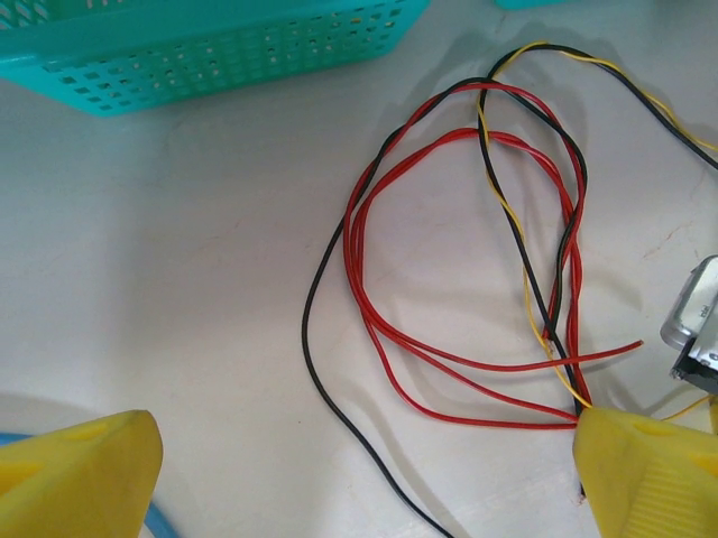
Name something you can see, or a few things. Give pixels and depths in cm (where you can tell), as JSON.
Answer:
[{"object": "teal basket", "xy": [224, 50], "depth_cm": 20.8}, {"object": "cables", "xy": [572, 280]}]

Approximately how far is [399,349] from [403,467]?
0.211 feet

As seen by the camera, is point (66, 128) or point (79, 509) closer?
point (79, 509)

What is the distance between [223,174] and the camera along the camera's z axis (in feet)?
0.855

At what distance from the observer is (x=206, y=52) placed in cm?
20.4

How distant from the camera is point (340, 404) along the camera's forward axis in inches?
9.58

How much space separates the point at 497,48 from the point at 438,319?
0.185m

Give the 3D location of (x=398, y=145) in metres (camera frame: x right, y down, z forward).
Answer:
(0.024, -0.076, 0.273)

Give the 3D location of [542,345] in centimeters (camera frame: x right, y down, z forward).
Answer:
(10.7, 4.5, 25.7)

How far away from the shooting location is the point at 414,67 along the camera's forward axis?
283mm

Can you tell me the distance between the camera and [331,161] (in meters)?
0.267

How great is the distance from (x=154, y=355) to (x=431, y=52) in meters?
0.251

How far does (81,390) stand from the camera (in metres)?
0.233

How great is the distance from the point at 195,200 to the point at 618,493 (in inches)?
9.49

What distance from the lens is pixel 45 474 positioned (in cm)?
6.7

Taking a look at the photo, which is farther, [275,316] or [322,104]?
[322,104]

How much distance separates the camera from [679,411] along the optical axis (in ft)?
0.842

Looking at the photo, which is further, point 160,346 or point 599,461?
point 160,346
